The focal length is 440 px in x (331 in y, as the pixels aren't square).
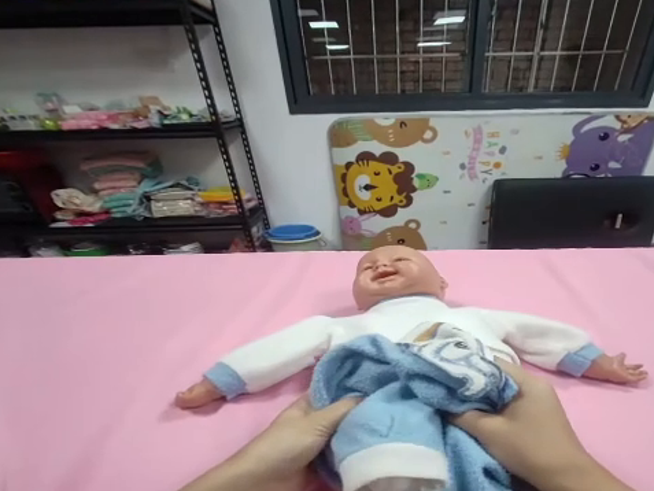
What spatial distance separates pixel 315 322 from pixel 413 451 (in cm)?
26.1

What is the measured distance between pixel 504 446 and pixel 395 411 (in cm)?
6.9

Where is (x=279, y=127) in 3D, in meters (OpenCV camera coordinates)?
(-0.194, -0.669, 2.297)

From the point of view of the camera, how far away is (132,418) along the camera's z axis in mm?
401

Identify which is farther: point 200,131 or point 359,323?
point 200,131

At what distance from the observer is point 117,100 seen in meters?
2.336

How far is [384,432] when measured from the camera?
8.34 inches

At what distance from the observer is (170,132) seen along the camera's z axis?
7.201 feet

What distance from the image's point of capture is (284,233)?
7.523 ft

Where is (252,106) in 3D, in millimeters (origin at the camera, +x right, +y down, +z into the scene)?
(-304, -772, 2285)

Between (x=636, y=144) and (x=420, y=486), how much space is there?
2607 mm

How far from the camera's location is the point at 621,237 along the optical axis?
87.79 inches

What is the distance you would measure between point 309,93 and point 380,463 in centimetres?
227.8

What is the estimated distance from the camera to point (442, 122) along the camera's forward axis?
2204mm

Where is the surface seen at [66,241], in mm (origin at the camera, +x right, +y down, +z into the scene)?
(-1316, 15, 2559)

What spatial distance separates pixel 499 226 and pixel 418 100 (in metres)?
0.869

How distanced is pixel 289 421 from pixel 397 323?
0.632 feet

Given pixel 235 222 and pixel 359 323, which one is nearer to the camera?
pixel 359 323

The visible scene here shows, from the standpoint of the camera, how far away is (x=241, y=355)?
412 mm

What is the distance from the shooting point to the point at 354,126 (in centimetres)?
220.7
